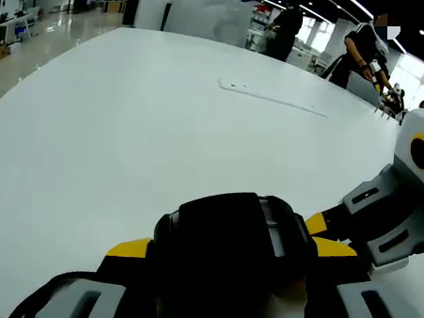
In the real scene, the black case at <226, 250> and point <148, 108> are separated by 10 in, point to point.
Looking at point <394, 173> and the black case at <226, 250>, the one further back is point <394, 173>.
The depth of point <133, 55> minus the depth of point <175, 148> comes out to 8 in.
The range from the camera to point <380, 178> is 5 in.
Point <392, 183> is at a depth of 4 in.
In this image, the depth of point <243, 162> is roughly 10 in.
